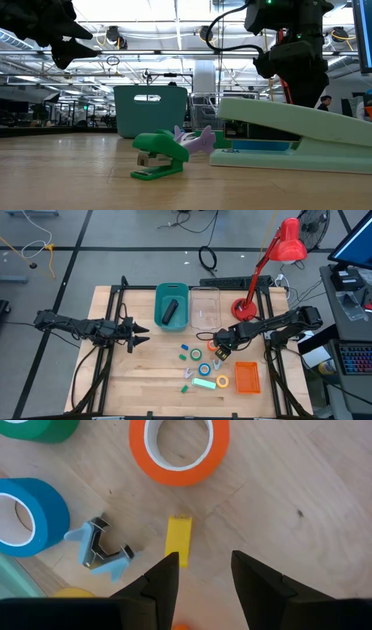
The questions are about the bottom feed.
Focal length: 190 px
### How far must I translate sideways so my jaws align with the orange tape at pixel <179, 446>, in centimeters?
Left by 1.6 centimeters.

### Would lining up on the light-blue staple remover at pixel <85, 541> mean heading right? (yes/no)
No.

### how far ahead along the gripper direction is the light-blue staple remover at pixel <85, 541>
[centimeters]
3.5 centimeters.

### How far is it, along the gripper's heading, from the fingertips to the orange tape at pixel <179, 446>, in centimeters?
5.7 centimeters.

